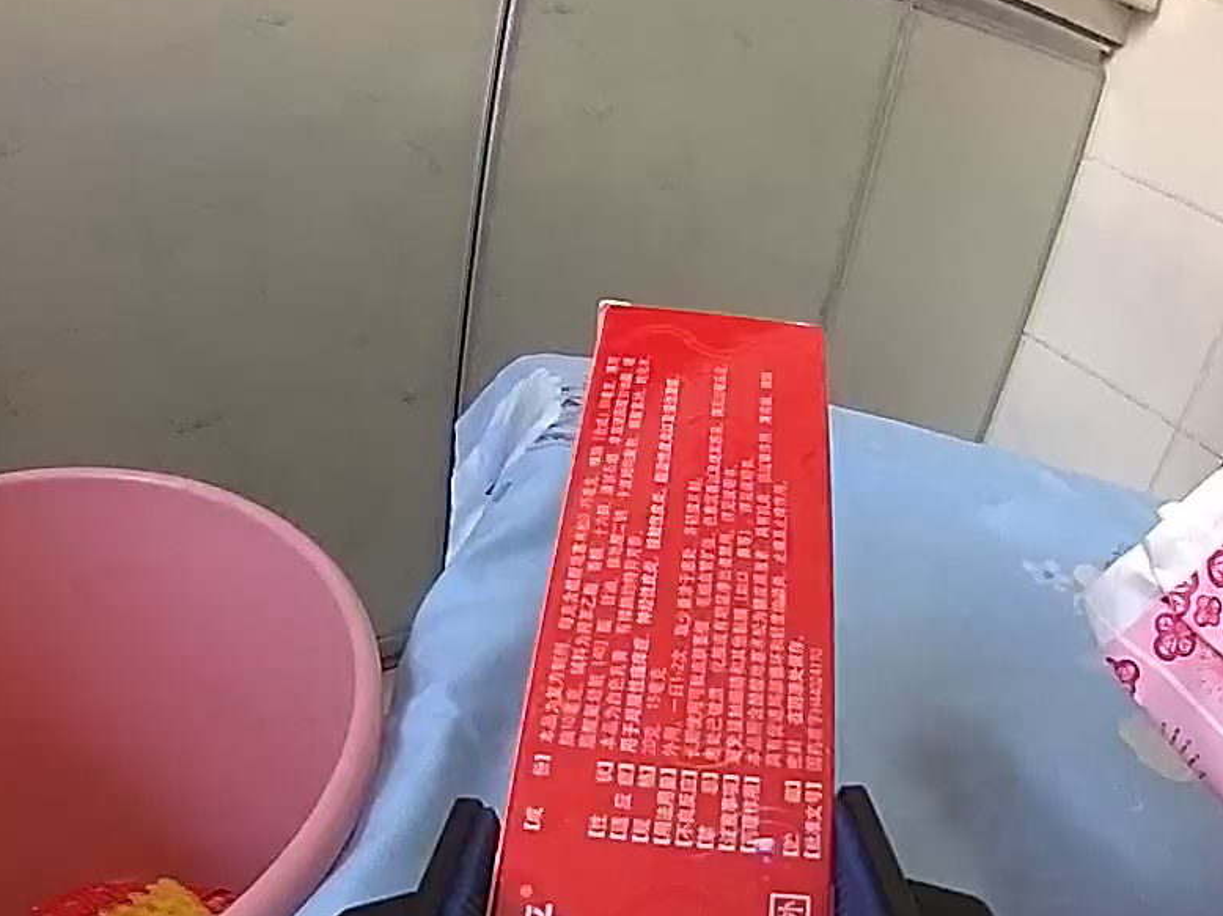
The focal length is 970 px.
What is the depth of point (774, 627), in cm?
12.9
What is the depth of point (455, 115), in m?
0.615
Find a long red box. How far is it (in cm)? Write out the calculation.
Pixel: (681, 723)
Edges: (521, 725), (834, 744)
Apparent size = sqrt((834 - 521)**2 + (744 - 725)**2) = 314 px
True size ~ 3.9 cm
Distance from the camera = focal length * true size / apparent size = 970 * 3.9 / 314 = 12.0 cm
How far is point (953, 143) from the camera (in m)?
0.904
